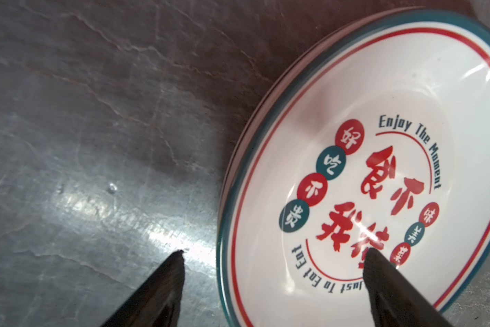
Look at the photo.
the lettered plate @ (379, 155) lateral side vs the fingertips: Right.
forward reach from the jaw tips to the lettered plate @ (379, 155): 5.2 cm.
